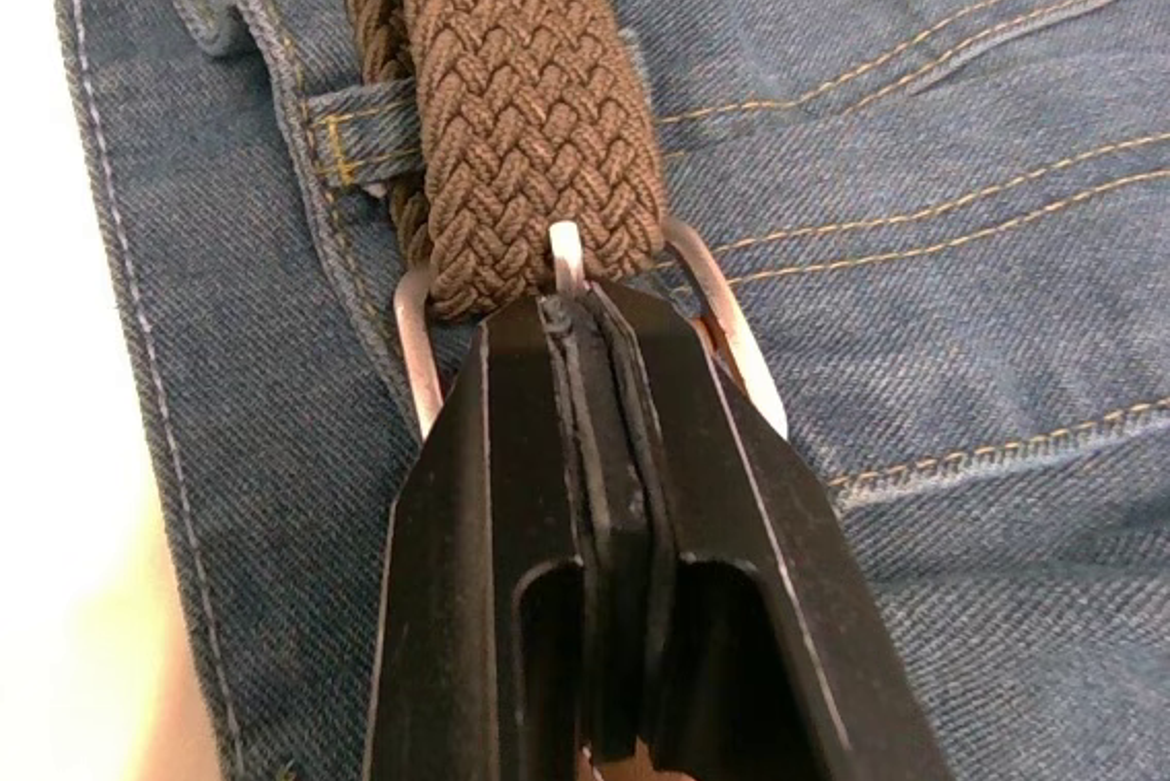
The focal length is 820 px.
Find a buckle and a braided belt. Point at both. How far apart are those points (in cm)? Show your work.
Buckle: at (563, 314), depth ≈ 8.9 cm
Braided belt: at (501, 75), depth ≈ 9.7 cm
Offset across the image ≈ 2.9 cm
Depth offset = 9.7 - 8.9 = 0.8 cm
Total distance = √(offset across the image² + depth offset²) = √(2.9² + 0.8²) = 3.0 cm
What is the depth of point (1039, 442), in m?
0.11
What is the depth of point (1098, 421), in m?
0.11
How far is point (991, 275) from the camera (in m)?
0.13
